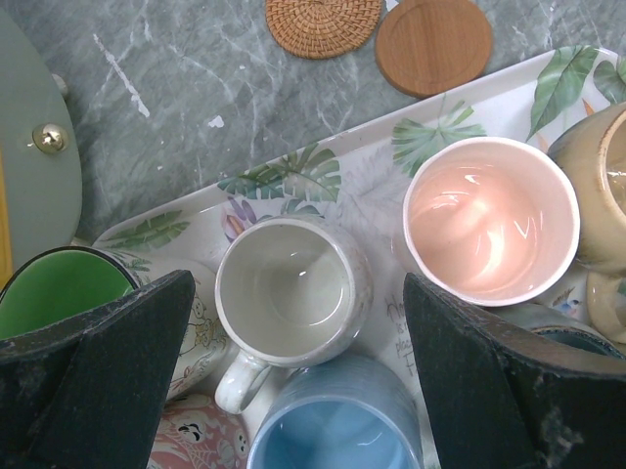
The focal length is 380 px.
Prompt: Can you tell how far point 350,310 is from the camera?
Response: 8.0 inches

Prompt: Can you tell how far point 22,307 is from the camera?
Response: 8.6 inches

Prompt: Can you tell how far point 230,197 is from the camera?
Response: 12.2 inches

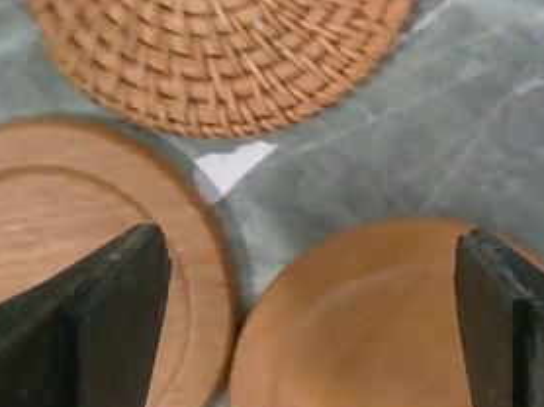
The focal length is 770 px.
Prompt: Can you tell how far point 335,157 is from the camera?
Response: 7.2 inches

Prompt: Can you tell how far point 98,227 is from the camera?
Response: 7.4 inches

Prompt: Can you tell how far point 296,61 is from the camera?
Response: 6.9 inches

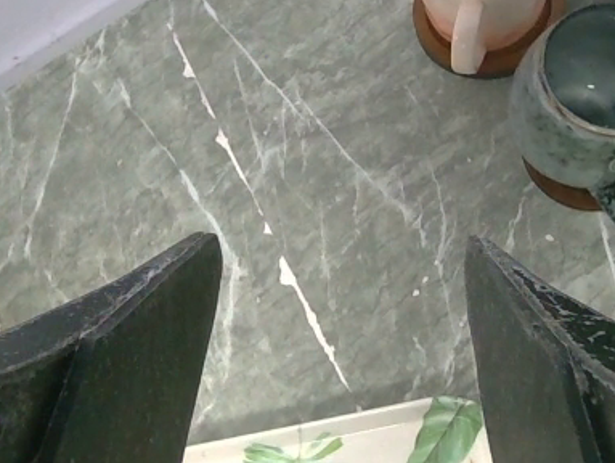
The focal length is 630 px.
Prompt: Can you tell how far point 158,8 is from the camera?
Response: 21.4 inches

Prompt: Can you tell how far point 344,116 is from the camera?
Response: 18.2 inches

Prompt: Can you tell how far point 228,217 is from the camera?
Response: 18.6 inches

